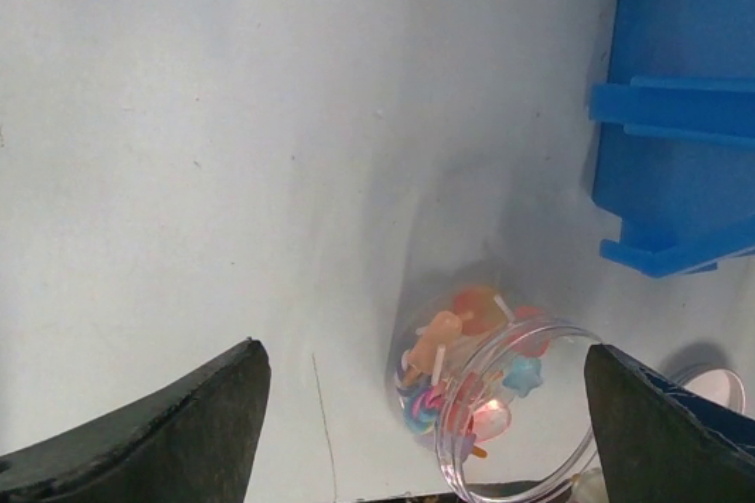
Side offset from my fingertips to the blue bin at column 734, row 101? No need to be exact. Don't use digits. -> Right ten centimetres.
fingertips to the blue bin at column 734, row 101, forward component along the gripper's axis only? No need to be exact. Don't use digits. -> Ten centimetres.
